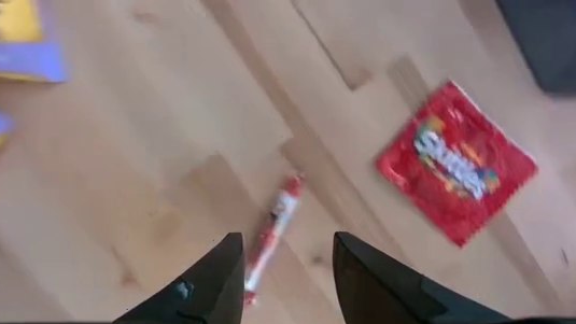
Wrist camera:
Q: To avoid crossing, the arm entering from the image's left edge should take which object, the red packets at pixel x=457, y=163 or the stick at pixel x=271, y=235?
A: The stick
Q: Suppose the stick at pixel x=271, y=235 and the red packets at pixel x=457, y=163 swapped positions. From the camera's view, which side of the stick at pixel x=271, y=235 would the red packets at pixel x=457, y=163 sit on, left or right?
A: Left
